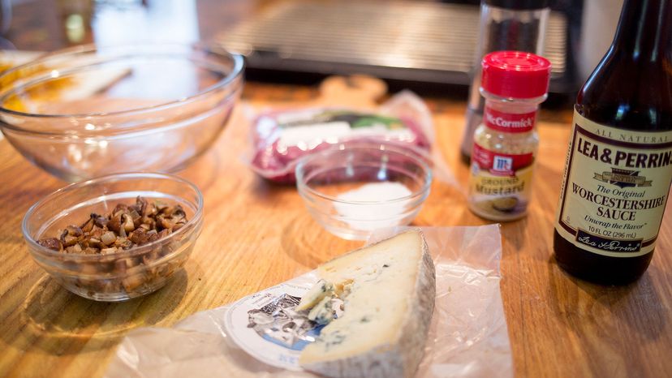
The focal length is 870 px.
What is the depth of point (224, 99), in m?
0.61
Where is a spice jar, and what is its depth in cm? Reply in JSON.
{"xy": [506, 134], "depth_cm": 54.8}
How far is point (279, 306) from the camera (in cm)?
47.9
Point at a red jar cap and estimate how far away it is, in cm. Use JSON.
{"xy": [515, 74], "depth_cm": 51.8}
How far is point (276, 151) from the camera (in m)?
0.64
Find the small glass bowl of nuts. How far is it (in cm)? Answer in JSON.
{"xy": [114, 233], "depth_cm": 50.8}
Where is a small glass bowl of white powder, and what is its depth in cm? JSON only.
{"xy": [364, 187], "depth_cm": 61.6}
